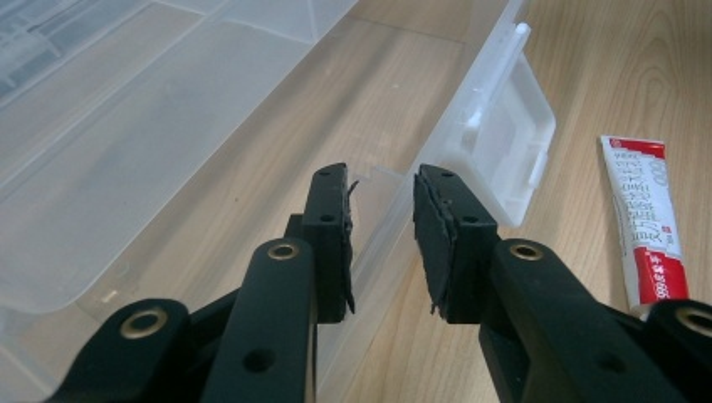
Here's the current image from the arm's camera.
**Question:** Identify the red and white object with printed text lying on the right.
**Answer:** It is a squeeze tube.

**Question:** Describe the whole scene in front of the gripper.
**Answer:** A black two-fingered gripper is open above a light wood-grain surface. A clear plastic container takes up much of the left and middle of the view, and a red and white tube lies on the right.

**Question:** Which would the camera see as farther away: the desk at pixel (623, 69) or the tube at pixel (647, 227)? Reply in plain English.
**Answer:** The desk is the more distant one.

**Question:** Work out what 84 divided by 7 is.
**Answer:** It is 12.

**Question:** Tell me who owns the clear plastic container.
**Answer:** I can't tell from the photo who owns it.

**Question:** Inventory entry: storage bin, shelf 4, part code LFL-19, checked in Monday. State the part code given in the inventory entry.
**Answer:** The part code is LFL-19.

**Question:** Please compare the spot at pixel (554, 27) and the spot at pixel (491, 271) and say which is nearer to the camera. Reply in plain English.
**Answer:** It's the spot at pixel (491, 271).

